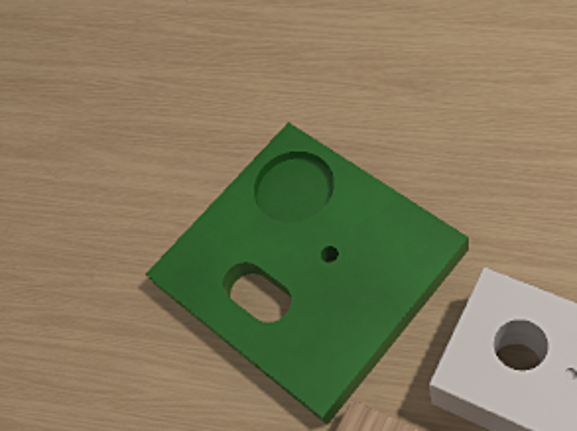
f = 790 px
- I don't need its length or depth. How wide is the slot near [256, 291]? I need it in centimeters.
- 2.5 centimeters
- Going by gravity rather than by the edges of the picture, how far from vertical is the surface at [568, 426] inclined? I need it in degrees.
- 90 degrees
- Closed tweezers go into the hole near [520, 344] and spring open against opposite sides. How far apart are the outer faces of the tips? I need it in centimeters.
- 2.7 centimeters
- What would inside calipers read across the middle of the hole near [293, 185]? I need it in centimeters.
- 5.0 centimeters
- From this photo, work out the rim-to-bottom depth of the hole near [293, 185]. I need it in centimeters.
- 0.8 centimeters
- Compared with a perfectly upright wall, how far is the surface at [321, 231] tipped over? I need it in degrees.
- 90 degrees
